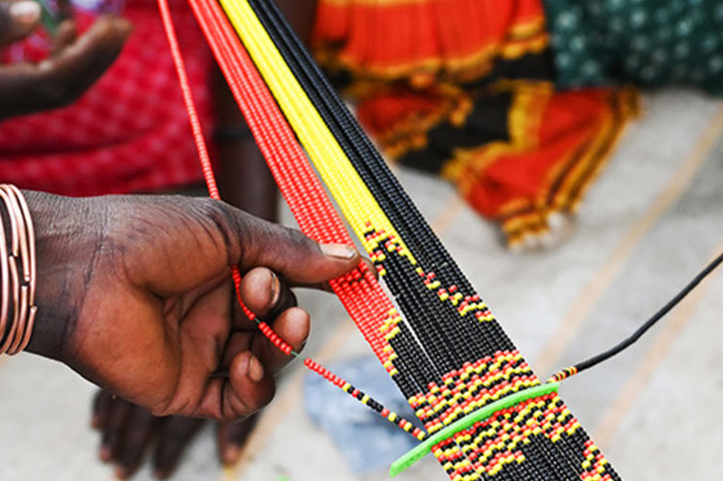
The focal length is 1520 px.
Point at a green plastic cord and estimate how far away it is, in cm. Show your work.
Location: (471, 424)
Opposite edges: (388, 470), (556, 384)
Size in pixels = sqrt((556 - 388)^2 + (470 - 384)^2) = 189 px
Real size: about 7.7 cm
Depth = focal length * real size / size in pixels = 1520 * 7.7 / 189 = 61.9 cm
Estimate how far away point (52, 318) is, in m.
0.616
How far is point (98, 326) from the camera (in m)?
0.616
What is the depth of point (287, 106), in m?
0.678
